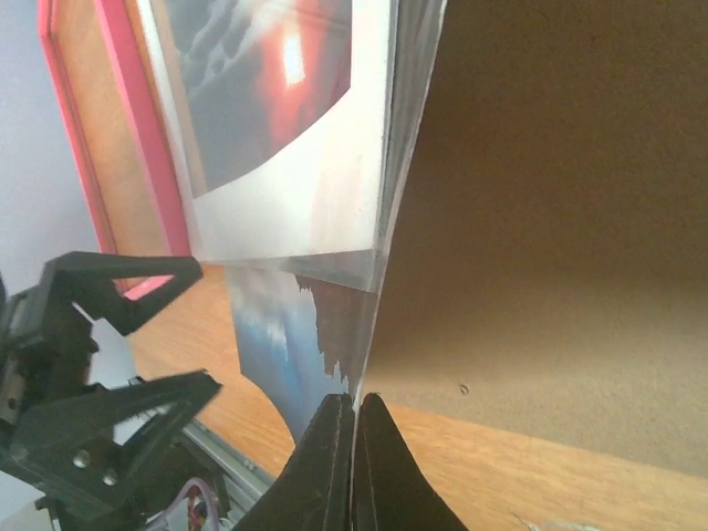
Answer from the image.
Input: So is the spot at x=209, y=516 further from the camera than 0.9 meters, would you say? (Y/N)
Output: N
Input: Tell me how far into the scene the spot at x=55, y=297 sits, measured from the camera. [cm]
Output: 24.9
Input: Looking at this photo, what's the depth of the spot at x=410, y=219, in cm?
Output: 17.6
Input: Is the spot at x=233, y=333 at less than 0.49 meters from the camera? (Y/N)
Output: Y
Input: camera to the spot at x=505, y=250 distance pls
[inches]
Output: 5.8
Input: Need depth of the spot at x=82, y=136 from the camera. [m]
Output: 0.627
